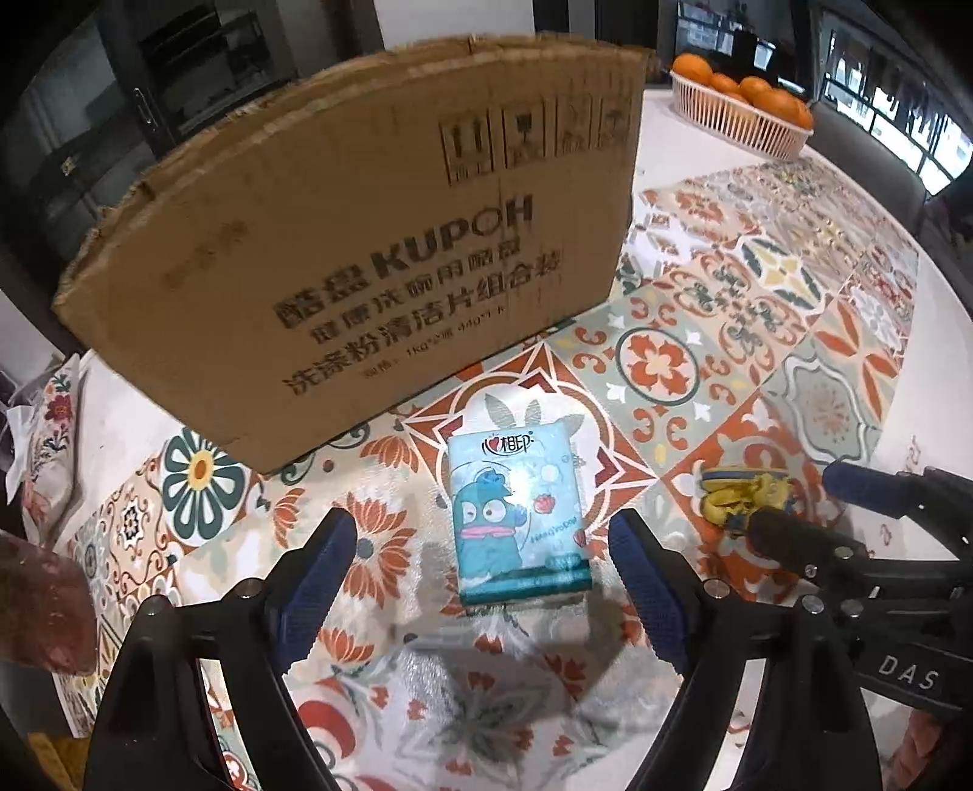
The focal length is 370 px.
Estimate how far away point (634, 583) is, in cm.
9.2
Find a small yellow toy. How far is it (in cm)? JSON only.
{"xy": [737, 490], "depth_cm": 14.0}
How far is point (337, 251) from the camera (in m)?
0.106
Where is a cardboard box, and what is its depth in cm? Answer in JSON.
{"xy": [376, 226], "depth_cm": 10.6}
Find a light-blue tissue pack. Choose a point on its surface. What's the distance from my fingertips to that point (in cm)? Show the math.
Where the fingertips would meet: pixel (481, 511), depth ≈ 13.1 cm
Light-blue tissue pack: pixel (518, 520), depth ≈ 13.9 cm
Ahead = object depth − fingertip depth = 13.9 − 13.1 = 0.8 cm
Right of the fingertips ≈ 1.4 cm
Down from the fingertips ≈ 0.6 cm
Distance = √(ahead² + right² + down²) = √(0.8² + 1.4² + 0.6²) = 1.7 cm
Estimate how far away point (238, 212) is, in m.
0.076
